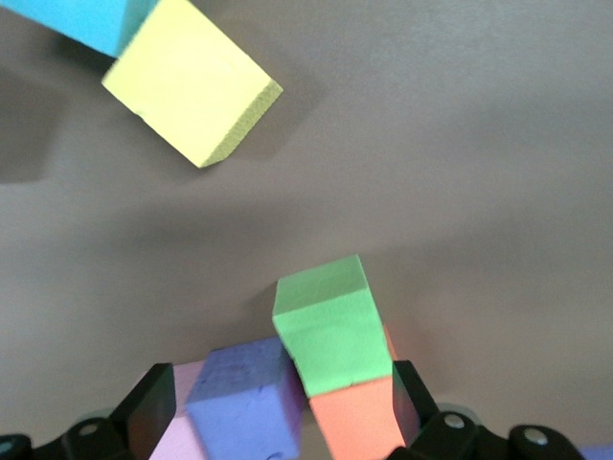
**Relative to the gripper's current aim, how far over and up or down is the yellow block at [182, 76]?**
left by 5.0 cm, up by 13.3 cm

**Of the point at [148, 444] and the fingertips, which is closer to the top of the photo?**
the fingertips

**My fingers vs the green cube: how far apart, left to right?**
right by 2.2 cm

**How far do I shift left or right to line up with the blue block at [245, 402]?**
left by 2.8 cm

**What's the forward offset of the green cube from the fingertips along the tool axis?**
4.9 cm

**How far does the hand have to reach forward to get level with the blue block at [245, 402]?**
6.1 cm

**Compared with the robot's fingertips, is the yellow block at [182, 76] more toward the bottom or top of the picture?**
top

